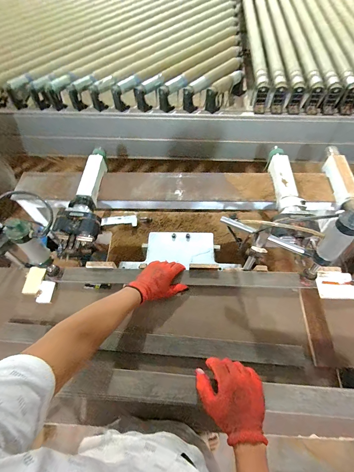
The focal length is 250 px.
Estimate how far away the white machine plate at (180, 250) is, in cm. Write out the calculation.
Edge pixels: (146, 251), (214, 252)
True size ≈ 23.2 cm
Apparent size = √((214 − 146)² + (252 − 251)²) = 68 px
Distance from the camera = focal length × true size ÷ apparent size = 250 × 23.2 ÷ 68 = 85.3 cm
